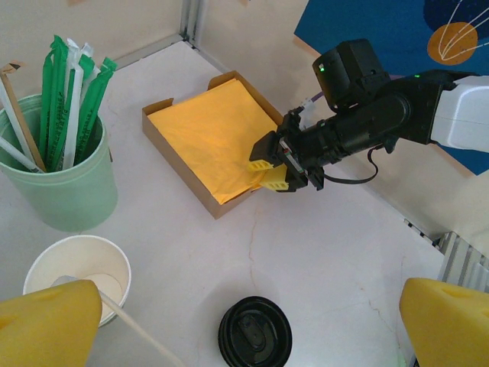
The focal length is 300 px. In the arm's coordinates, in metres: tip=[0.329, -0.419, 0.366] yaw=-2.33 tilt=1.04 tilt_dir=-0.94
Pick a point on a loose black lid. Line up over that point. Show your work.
Loose black lid: at (255, 336)
Where the gripper would land: (172, 354)
Error right in the image ≈ 0.100 m
Error up in the image ≈ 0.019 m
Image right, in the arm's axes = (cos(yaw), sin(yaw)) = (cos(-2.33), sin(-2.33)) = (-0.688, -0.725)
Image up, in the arm's axes = (-sin(yaw), cos(yaw)) = (0.725, -0.688)
Move = error right × image right + error up × image up = 0.100 × (-0.688, -0.725) + 0.019 × (0.725, -0.688) = (-0.055, -0.086) m
New position = tip + move = (0.329, -0.419) + (-0.055, -0.086) = (0.274, -0.505) m
Distance to move = √((-0.055)² + (-0.086)²) = 0.102 m
Lined up already (within 0.02 m)? 0.102 ≥ 0.02, so no
